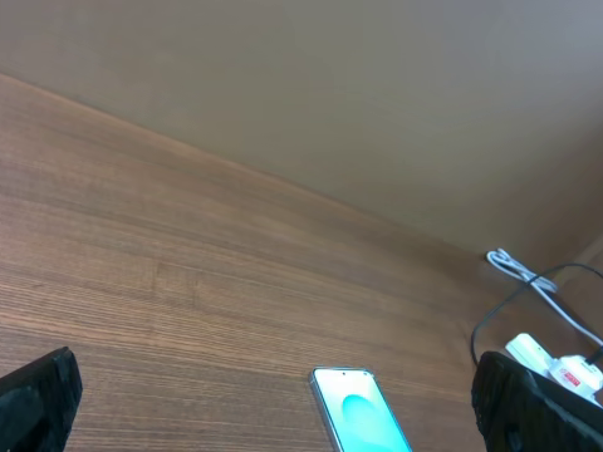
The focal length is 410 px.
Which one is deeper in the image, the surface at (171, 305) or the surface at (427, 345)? the surface at (427, 345)
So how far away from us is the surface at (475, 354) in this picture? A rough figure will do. roughly 54 cm
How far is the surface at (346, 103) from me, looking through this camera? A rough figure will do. roughly 62 cm
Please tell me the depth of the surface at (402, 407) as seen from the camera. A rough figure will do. roughly 38 cm
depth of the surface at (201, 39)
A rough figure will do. roughly 52 cm
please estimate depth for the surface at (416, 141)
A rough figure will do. roughly 70 cm
